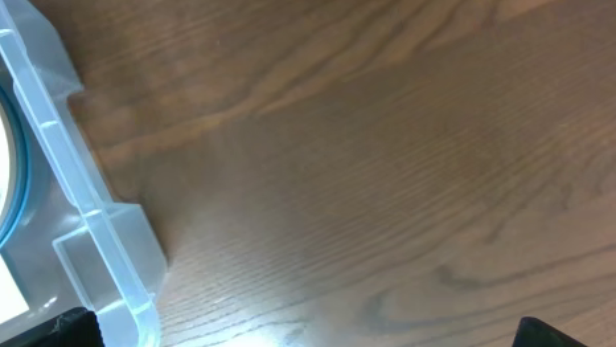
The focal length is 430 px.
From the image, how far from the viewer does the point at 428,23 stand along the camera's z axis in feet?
1.211

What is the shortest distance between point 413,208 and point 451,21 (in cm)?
16.2

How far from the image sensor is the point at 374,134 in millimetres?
365

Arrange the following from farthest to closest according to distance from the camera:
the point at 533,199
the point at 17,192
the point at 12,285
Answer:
the point at 533,199 → the point at 12,285 → the point at 17,192

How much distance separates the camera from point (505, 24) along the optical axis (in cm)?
37.5

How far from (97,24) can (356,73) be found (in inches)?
8.40

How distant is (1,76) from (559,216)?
480 millimetres

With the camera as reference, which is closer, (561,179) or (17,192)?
(17,192)

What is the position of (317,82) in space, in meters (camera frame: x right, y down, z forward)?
(0.008, -0.075, 0.361)

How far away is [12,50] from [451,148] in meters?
0.318

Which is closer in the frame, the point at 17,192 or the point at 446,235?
the point at 17,192

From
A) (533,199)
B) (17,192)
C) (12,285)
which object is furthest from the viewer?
(533,199)

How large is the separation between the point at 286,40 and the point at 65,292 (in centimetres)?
27.2

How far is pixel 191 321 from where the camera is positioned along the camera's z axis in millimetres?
353

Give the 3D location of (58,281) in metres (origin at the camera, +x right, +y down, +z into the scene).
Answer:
(-0.201, 0.087, 0.336)

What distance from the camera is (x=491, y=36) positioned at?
374 mm

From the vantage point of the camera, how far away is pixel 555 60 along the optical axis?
380mm

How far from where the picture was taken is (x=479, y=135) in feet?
1.226

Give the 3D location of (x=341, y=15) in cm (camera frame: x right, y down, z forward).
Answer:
(2.8, -13.1, 36.2)

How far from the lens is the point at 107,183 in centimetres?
34.6

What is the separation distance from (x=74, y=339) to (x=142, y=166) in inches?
11.11

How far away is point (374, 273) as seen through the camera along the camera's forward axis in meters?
0.367
